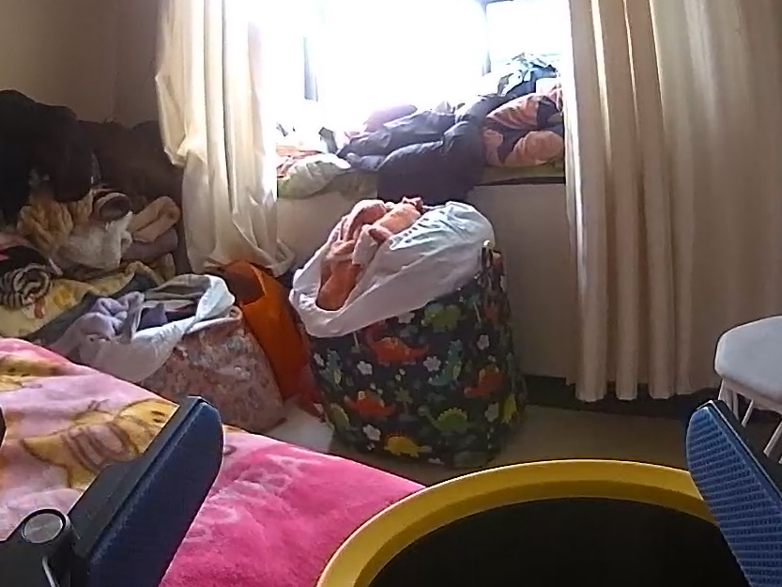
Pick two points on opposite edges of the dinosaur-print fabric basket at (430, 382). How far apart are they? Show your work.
True size ≈ 52.1 cm
Edges: (333, 433), (513, 342)
Size in the image = √((513 − 333)² + (433 − 342)²) = 202 px
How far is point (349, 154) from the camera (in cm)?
188.6
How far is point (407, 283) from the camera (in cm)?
122.5
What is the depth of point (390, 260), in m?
1.24
